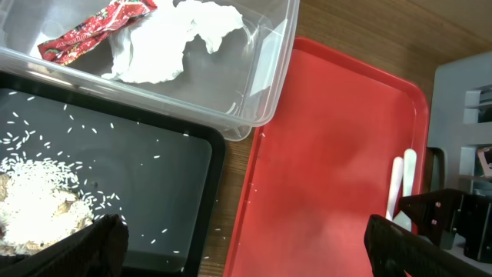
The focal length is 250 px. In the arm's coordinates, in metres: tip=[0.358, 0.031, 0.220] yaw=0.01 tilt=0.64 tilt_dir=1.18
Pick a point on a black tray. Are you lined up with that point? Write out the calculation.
Black tray: pixel (164, 188)
Where the gripper would land, going straight down: (195, 187)
Error right in the picture ≈ -0.036 m
Error up in the picture ≈ -0.001 m
Picture right, in the arm's axes = (cos(yaw), sin(yaw)) = (cos(0.01), sin(0.01)) = (1.000, 0.010)
Picture up, in the arm's axes = (-sin(yaw), cos(yaw)) = (-0.010, 1.000)
Move = error right × picture right + error up × picture up = -0.036 × (1.000, 0.010) + (-0.001) × (-0.010, 1.000) = (-0.036, -0.001) m
New position = tip + move = (0.358, 0.031) + (-0.036, -0.001) = (0.322, 0.030) m
Distance to move = √((-0.036)² + (-0.001)²) = 0.036 m
Lined up (within 0.02 m)? 0.036 ≥ 0.02, so no
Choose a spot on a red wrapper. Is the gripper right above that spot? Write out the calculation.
Red wrapper: pixel (60, 50)
Where the gripper would land, going straight down: (195, 187)
Error right in the picture ≈ -0.150 m
Error up in the picture ≈ 0.148 m
Picture right, in the arm's axes = (cos(yaw), sin(yaw)) = (cos(0.01), sin(0.01)) = (1.000, 0.010)
Picture up, in the arm's axes = (-sin(yaw), cos(yaw)) = (-0.010, 1.000)
Move = error right × picture right + error up × picture up = -0.150 × (1.000, 0.010) + 0.148 × (-0.010, 1.000) = (-0.151, 0.146) m
New position = tip + move = (0.358, 0.031) + (-0.151, 0.146) = (0.207, 0.177) m
Distance to move = √((-0.151)² + 0.146²) = 0.210 m
Lined up (within 0.02 m)? 0.210 ≥ 0.02, so no
